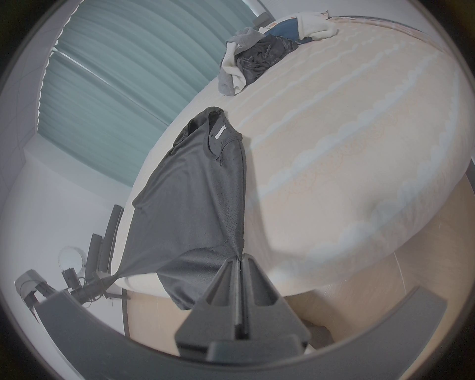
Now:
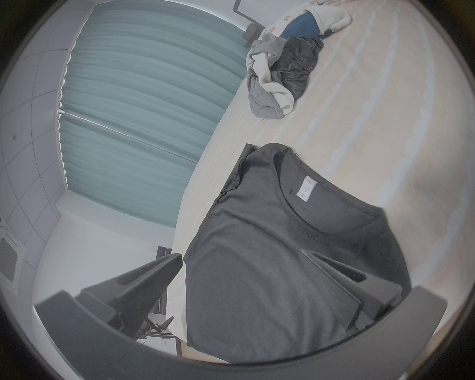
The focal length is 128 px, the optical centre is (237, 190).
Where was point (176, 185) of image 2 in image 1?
[143, 144]
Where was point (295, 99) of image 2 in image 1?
[248, 83]
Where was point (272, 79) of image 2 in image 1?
[235, 64]
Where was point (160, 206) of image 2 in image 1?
[123, 163]
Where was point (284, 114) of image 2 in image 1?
[235, 93]
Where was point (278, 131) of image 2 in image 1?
[226, 104]
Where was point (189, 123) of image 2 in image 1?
[172, 85]
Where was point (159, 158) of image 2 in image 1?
[133, 113]
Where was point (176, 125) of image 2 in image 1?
[159, 84]
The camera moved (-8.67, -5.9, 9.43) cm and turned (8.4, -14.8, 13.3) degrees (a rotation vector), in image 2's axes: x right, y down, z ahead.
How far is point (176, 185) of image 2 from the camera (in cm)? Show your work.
Match in image 1: (143, 144)
Lens distortion: too large to triangulate
Depth by eye ≈ 183.9 cm
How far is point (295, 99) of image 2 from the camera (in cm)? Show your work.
Match in image 1: (248, 83)
Lens distortion: too large to triangulate
Depth by eye ≈ 23.7 cm
